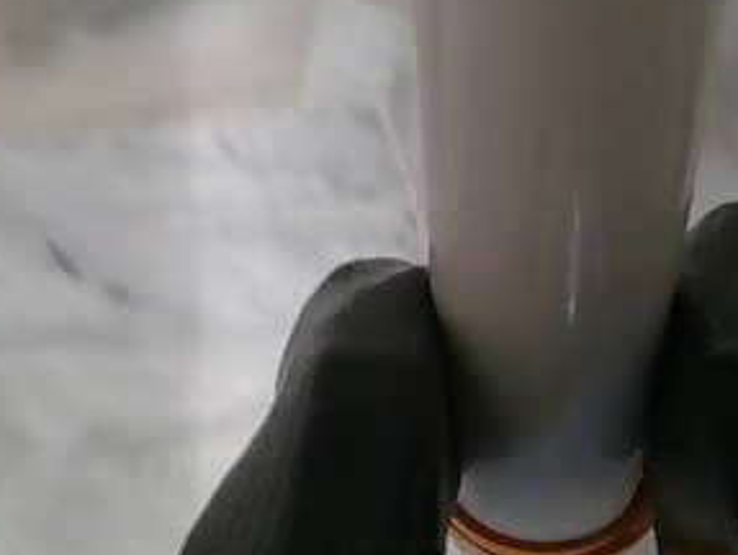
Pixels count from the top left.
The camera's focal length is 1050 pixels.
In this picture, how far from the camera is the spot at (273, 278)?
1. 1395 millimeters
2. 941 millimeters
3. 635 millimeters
3.
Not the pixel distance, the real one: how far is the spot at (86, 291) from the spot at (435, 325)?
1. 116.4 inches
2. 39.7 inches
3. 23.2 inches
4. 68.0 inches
3.
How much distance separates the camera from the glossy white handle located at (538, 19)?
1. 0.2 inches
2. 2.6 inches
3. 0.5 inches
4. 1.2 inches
2.
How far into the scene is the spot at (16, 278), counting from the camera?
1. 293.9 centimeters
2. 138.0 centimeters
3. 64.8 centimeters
3.
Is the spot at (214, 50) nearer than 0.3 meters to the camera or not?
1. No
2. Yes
1.
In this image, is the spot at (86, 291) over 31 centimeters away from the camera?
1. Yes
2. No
1.
